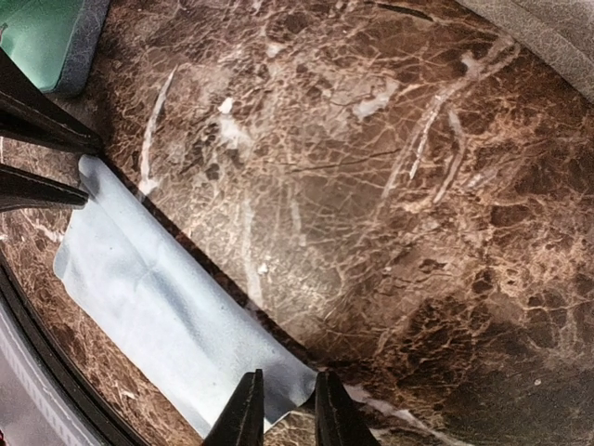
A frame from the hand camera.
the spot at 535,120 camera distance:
6.7 cm
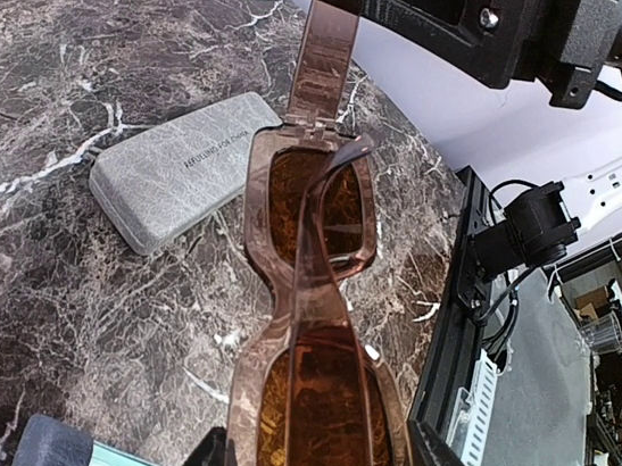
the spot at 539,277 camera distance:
65.1 cm
